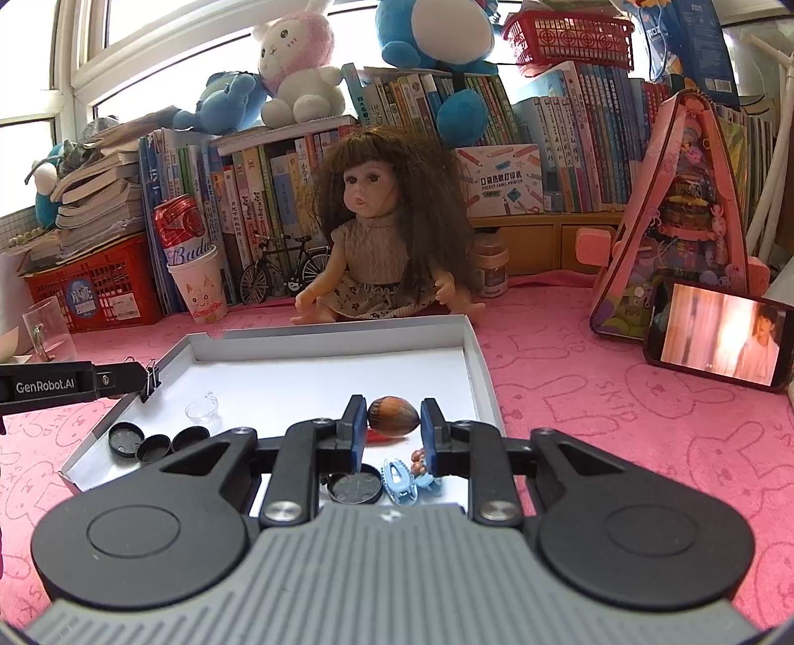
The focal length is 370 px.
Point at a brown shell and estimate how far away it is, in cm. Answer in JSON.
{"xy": [393, 417], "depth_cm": 14.0}
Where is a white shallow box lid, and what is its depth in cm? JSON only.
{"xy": [477, 348], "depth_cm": 28.5}
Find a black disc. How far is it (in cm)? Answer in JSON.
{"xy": [355, 485], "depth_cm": 20.7}
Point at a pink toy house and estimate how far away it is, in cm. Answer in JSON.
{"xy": [679, 222], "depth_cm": 25.8}
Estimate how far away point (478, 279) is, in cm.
44.0
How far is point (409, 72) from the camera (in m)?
0.46
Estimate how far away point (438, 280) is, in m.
0.40
